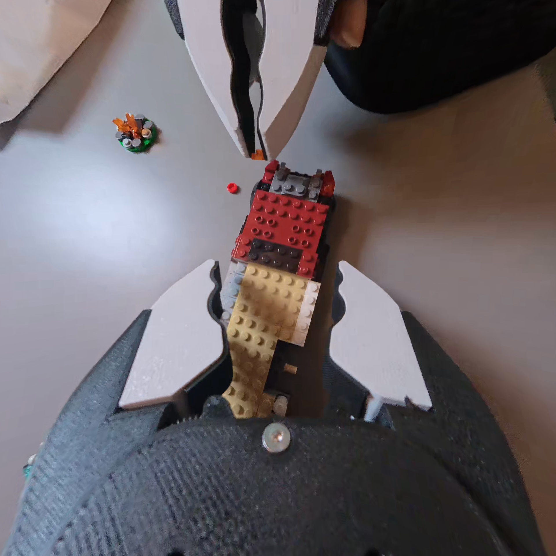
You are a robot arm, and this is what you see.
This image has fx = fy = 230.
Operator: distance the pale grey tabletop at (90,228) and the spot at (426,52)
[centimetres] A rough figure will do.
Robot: 29 centimetres.
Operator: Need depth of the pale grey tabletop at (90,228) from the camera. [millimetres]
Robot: 190 millimetres.
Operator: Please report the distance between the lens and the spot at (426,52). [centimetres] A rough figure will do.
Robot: 17 centimetres.
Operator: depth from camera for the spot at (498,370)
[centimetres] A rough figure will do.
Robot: 14 centimetres.
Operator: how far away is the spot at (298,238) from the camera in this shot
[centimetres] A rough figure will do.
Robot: 15 centimetres.
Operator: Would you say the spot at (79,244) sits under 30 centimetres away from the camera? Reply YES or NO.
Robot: YES.
